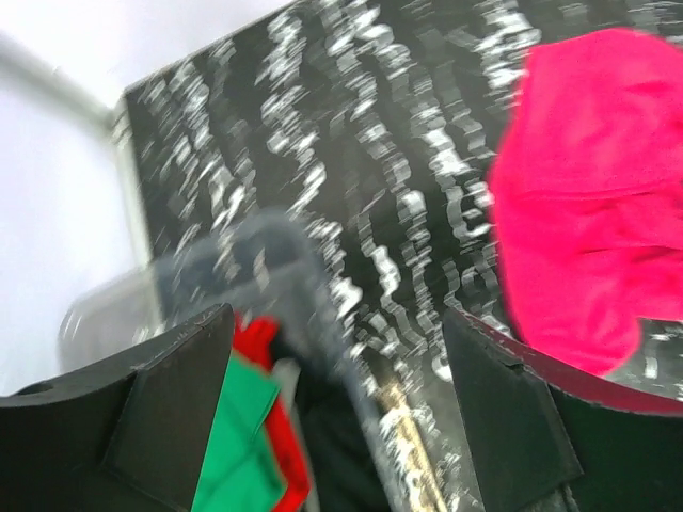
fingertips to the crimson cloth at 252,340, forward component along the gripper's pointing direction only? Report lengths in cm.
13.4
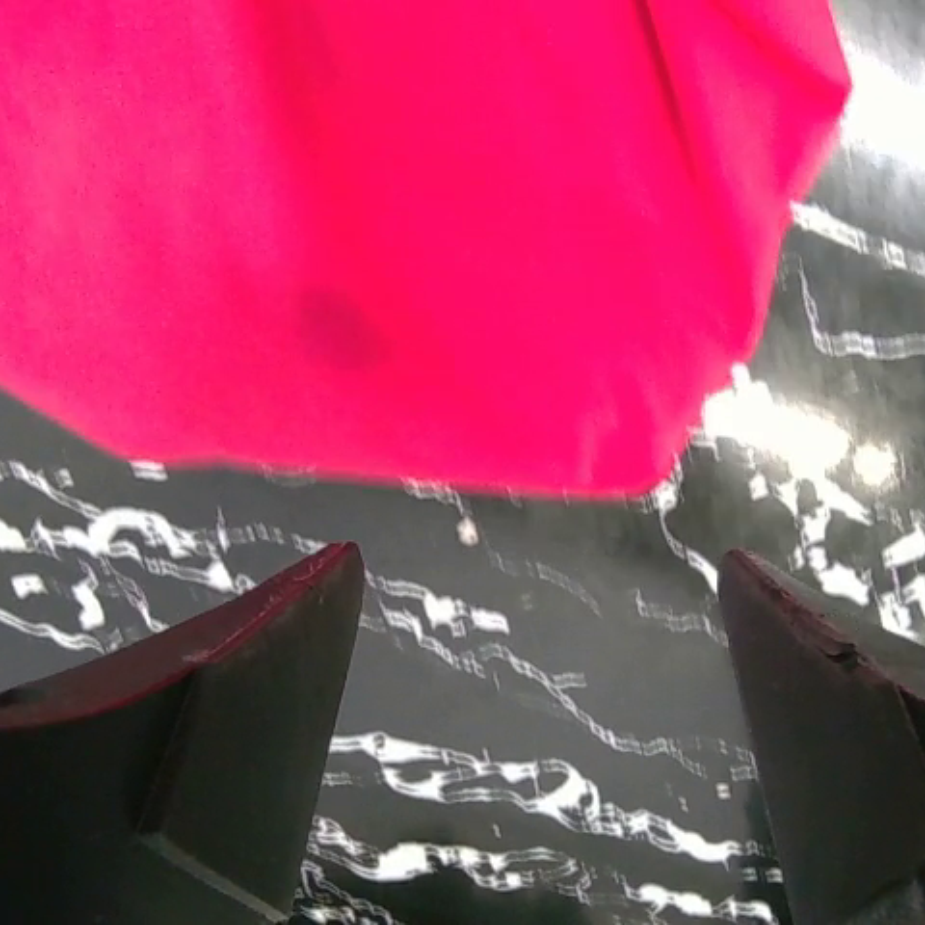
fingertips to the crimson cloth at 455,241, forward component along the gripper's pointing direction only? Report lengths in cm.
7.0
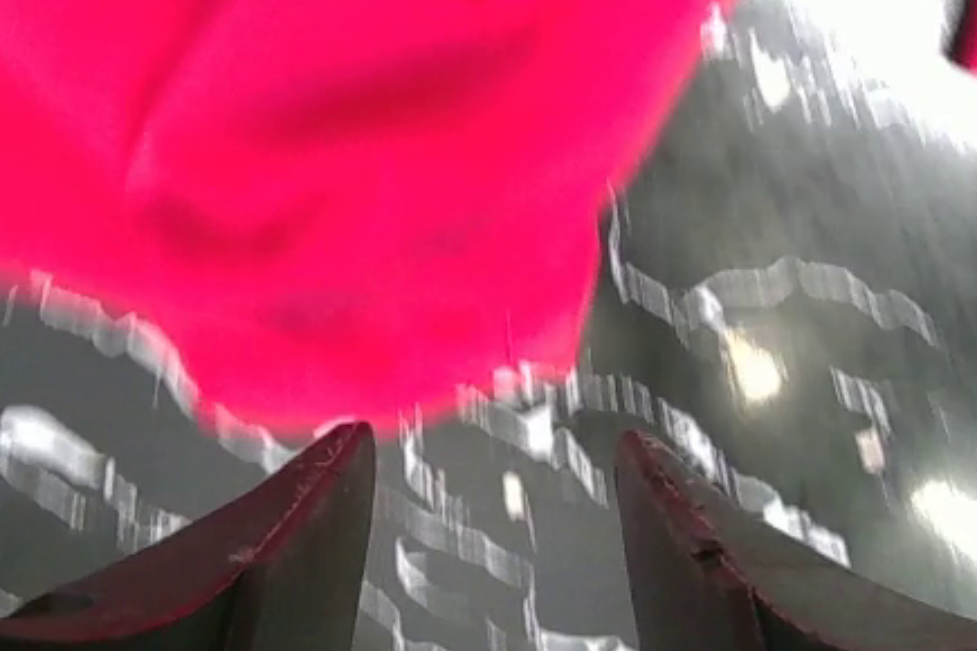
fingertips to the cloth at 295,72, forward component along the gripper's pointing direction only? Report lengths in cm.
5.6
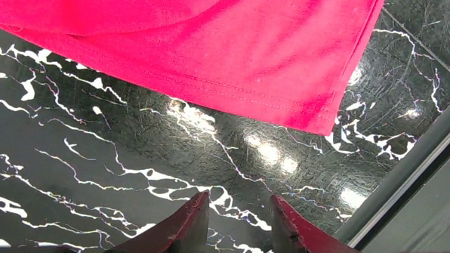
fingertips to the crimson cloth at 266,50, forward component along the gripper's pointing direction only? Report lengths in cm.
12.3
